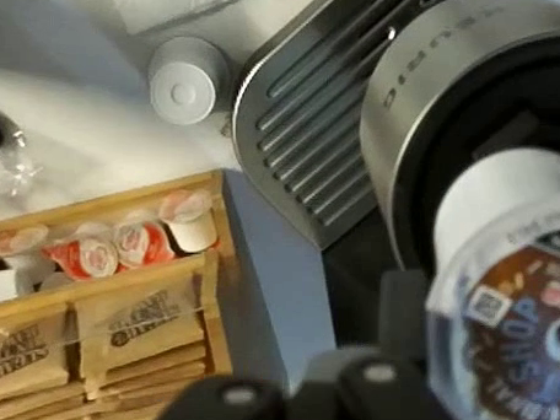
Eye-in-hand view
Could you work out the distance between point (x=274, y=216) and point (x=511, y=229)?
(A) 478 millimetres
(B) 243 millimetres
A
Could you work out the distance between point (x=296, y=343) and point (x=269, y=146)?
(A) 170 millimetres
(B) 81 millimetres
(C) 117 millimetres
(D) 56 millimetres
A
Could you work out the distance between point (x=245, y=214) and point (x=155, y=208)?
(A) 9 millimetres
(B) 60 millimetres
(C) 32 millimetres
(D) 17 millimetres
B
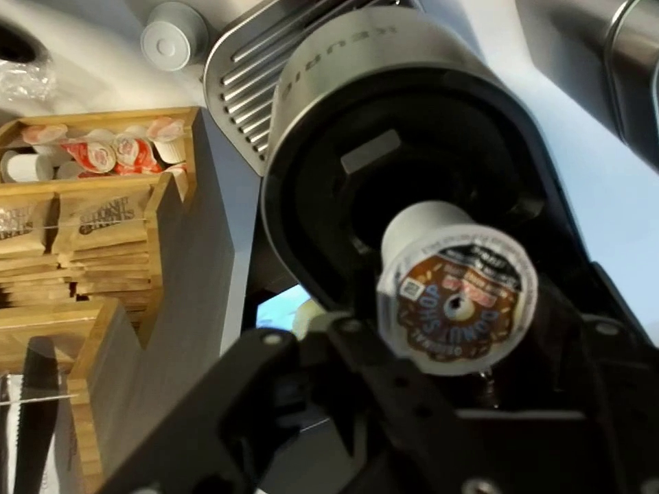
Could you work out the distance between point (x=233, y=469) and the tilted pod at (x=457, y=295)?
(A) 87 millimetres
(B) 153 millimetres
A
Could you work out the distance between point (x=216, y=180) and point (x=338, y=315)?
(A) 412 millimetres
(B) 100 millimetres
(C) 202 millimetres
A
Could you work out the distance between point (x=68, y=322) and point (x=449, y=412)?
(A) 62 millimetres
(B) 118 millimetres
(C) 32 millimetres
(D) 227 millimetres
D
